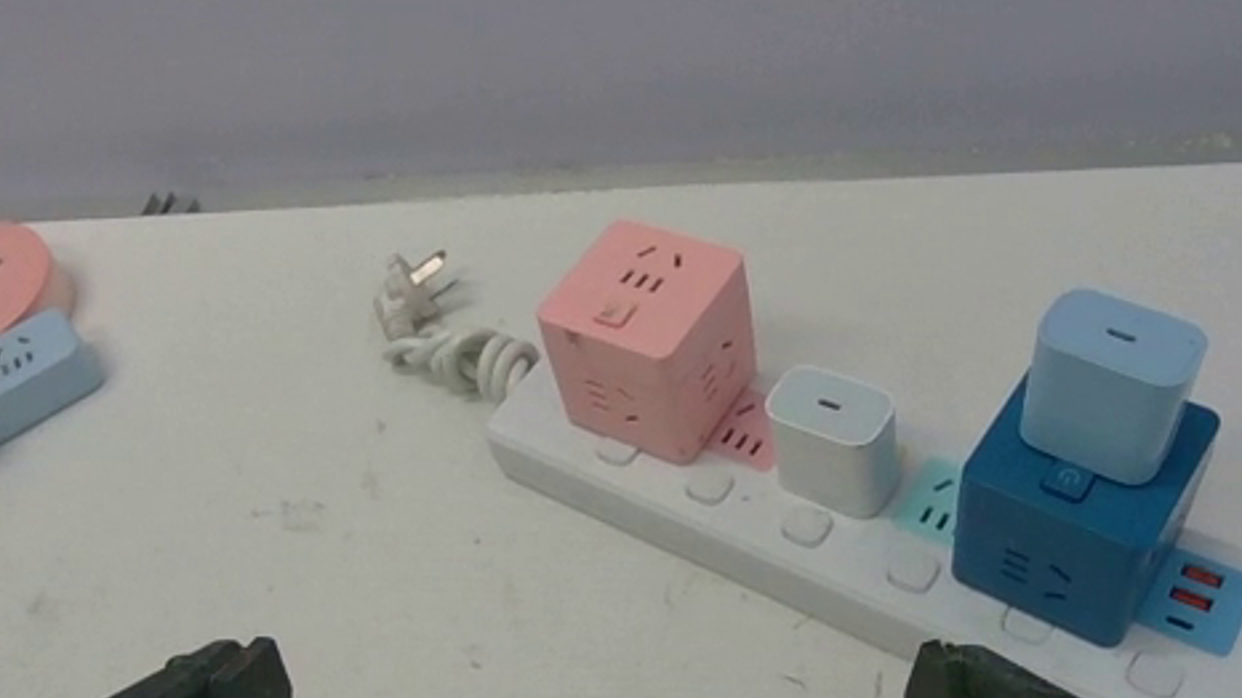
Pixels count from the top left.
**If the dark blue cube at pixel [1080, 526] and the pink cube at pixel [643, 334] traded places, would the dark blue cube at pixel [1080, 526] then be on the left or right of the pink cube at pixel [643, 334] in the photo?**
left

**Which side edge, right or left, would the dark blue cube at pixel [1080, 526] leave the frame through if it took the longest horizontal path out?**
left

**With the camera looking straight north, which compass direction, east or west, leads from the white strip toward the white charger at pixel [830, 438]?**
west

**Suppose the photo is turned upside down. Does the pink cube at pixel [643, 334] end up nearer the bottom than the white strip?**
yes

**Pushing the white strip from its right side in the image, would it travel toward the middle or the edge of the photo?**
the middle

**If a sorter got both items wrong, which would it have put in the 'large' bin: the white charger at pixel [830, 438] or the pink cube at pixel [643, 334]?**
the white charger

